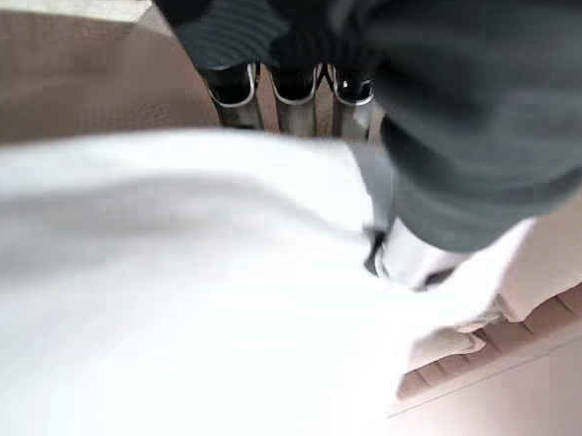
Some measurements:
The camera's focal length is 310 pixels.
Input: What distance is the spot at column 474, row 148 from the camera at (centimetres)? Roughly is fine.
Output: Roughly 7 centimetres.
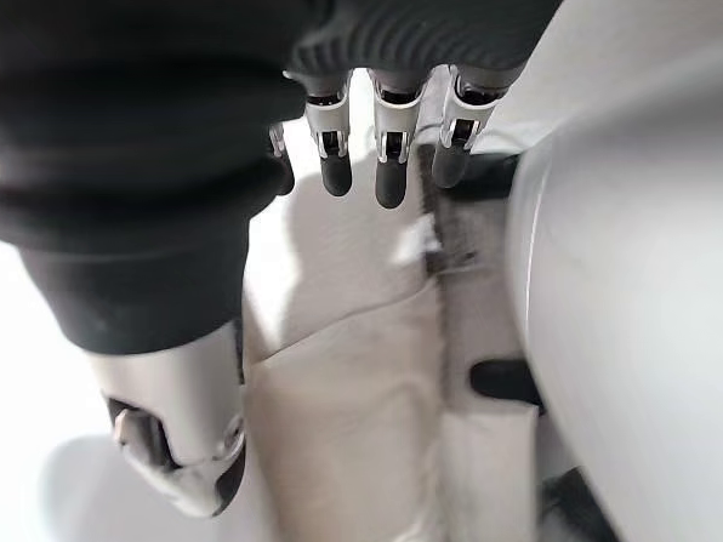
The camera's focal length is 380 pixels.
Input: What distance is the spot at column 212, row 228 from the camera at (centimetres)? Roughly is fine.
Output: Roughly 7 centimetres.
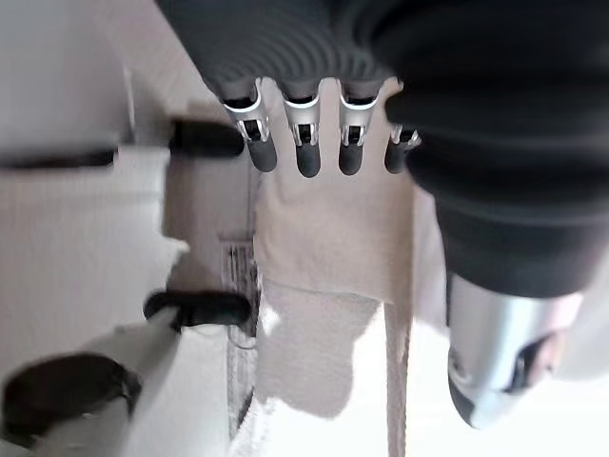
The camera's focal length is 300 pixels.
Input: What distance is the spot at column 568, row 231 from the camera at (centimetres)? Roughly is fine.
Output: Roughly 9 centimetres.
